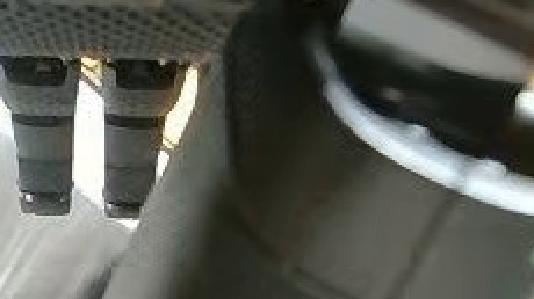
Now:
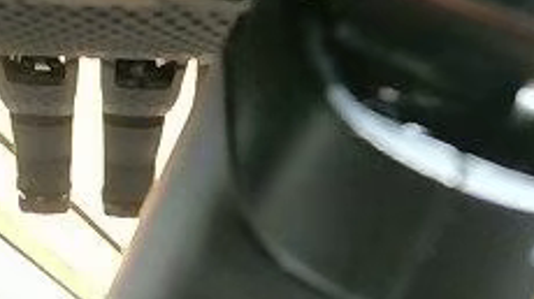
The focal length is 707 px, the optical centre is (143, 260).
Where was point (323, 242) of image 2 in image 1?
on the gripper
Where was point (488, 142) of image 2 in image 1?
on the gripper
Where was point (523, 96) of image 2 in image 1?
on the gripper
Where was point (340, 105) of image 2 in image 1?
on the gripper
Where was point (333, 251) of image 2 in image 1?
on the gripper
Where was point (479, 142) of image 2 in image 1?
on the gripper
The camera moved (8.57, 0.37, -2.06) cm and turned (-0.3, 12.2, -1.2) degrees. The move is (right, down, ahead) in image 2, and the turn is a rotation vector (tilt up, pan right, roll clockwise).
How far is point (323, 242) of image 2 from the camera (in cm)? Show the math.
Same point in image 1: it moves with the camera, so can't triangulate
Depth by eye: about 5.5 cm
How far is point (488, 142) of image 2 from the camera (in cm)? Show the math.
Same point in image 1: it moves with the camera, so can't triangulate
Depth by eye: about 5.5 cm
